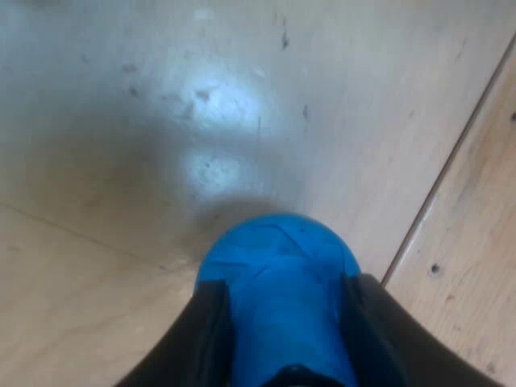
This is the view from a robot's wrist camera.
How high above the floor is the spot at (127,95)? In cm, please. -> The spot at (127,95) is 0 cm above the floor.
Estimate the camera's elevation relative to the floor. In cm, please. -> The lens's height over the floor is 18 cm.
